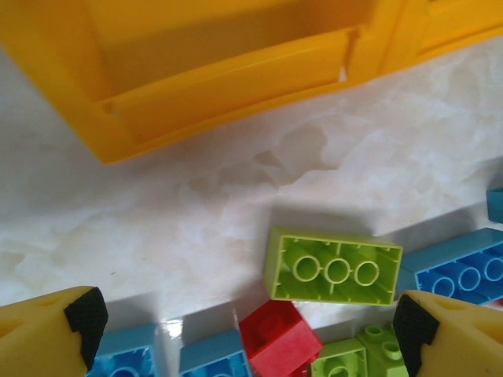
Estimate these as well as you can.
If fog creeps into the image from the top edge, which of the upturned green lego at (334,271) or the red lego at (279,338) is swallowed first?
=> the upturned green lego
If I add a logo on one half, which half keeps it off the upturned green lego at (334,271), left or right?
=> left
Would a leftward sideways sweep of the gripper, in the camera's view, be the direction that could clip the upturned green lego at (334,271)?
=> no
